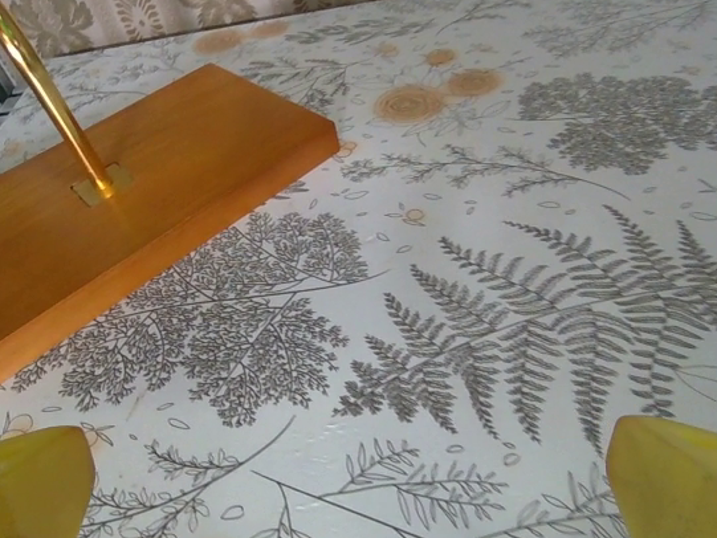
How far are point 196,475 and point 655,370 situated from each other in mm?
156

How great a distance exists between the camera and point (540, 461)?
0.160 m

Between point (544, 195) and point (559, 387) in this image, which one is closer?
point (559, 387)

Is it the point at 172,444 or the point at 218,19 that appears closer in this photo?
the point at 172,444

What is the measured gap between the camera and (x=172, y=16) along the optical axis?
0.413 metres

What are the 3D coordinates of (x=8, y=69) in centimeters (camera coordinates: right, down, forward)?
(-30.0, -17.1, 42.3)

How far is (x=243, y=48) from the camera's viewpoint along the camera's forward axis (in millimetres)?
375

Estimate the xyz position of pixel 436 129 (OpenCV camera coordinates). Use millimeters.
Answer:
(42, -76, 279)

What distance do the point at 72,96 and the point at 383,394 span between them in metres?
0.328

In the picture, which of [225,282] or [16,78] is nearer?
[225,282]

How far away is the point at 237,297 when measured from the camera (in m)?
0.217

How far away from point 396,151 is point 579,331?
13.2 centimetres

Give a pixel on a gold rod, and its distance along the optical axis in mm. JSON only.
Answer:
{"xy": [29, 68], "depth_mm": 205}

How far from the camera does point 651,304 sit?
192 millimetres

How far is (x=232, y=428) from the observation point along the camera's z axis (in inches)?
7.02

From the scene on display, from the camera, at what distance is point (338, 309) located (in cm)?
20.7

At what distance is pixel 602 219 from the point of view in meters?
0.222

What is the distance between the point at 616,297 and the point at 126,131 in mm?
259
